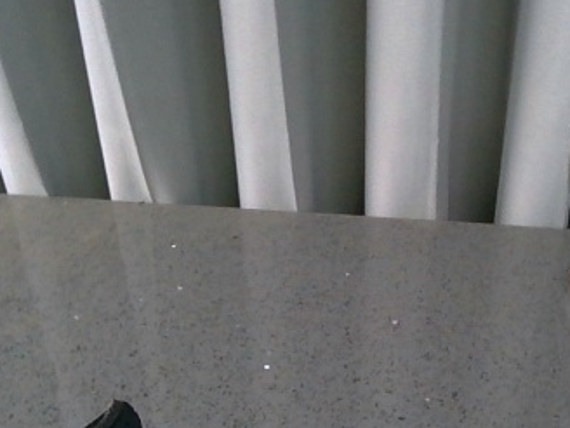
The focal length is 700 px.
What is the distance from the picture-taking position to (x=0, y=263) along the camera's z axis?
64.6cm

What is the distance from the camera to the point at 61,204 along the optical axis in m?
0.755

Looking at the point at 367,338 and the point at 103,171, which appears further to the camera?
the point at 103,171

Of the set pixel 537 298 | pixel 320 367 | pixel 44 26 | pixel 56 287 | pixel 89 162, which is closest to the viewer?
pixel 320 367

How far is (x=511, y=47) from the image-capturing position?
61.4 cm

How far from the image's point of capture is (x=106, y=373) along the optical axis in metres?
0.489

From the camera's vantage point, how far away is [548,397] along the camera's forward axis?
0.439 meters

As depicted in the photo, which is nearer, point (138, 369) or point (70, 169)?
point (138, 369)

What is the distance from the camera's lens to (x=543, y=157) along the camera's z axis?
24.81 inches

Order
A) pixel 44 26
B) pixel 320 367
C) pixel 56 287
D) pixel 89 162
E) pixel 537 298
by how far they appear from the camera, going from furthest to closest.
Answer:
1. pixel 89 162
2. pixel 44 26
3. pixel 56 287
4. pixel 537 298
5. pixel 320 367

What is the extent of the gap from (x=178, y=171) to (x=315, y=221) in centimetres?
15.0

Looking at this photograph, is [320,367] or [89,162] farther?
[89,162]

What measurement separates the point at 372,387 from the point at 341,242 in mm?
218

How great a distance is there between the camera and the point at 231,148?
0.724 meters

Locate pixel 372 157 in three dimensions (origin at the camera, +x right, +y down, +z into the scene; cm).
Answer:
(8.5, -5.4, 67.2)

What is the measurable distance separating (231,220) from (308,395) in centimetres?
28.7

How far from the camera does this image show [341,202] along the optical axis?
28.56 inches

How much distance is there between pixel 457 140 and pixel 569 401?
11.59 inches

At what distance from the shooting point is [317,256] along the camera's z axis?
63.3cm

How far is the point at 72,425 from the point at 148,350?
3.32 inches

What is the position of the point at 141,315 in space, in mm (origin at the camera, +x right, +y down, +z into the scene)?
(-112, 80, 552)

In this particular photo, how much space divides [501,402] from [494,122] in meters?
0.307

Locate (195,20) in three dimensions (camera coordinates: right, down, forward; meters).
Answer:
(-0.080, -0.176, 0.666)
